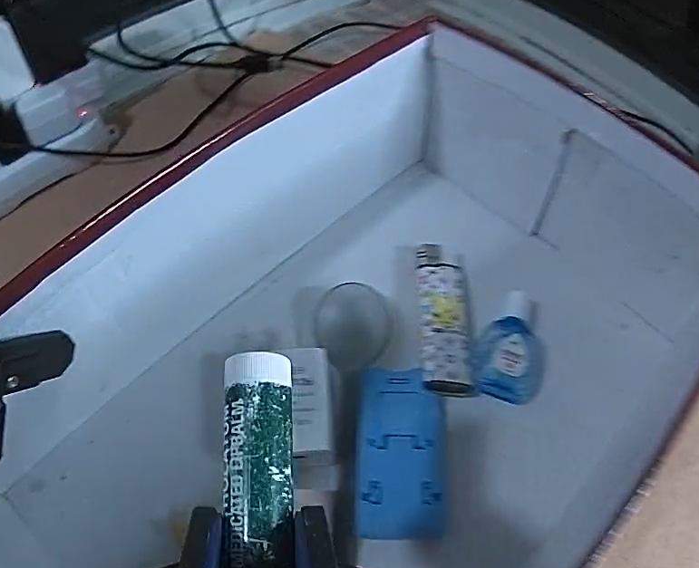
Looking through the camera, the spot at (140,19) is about 422 millimeters away.
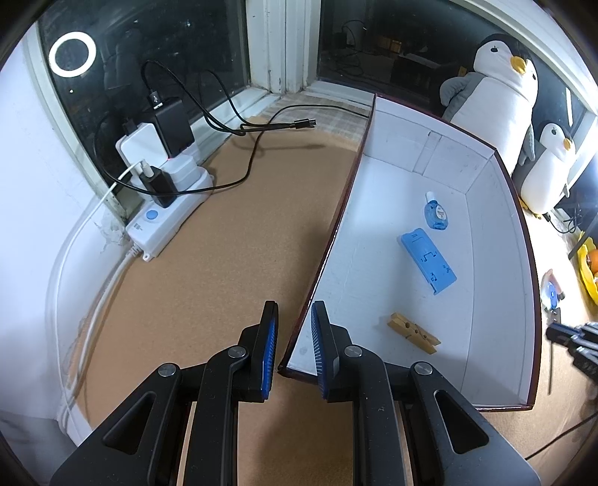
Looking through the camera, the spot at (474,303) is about 204 millimeters away.
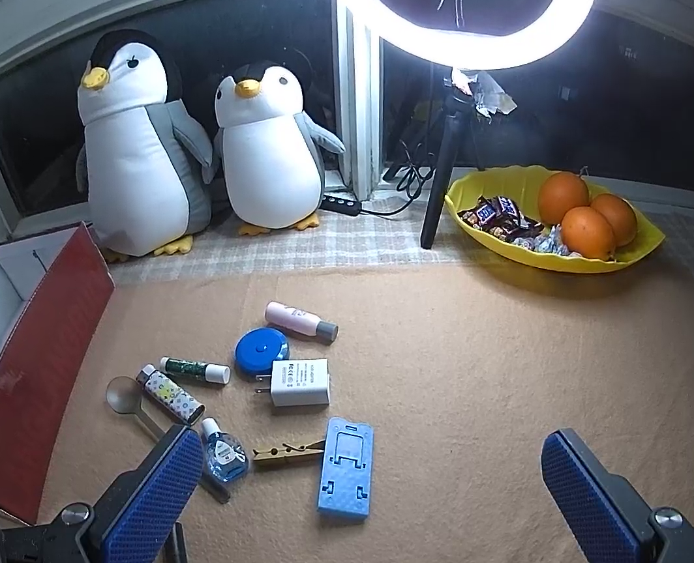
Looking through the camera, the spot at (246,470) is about 285 millimeters away.
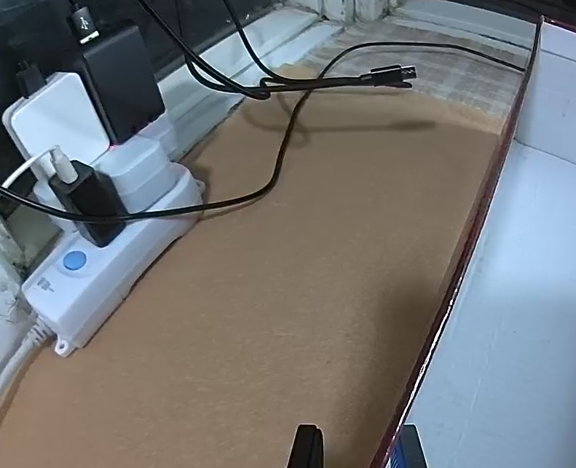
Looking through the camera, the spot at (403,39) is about 434 millimeters away.
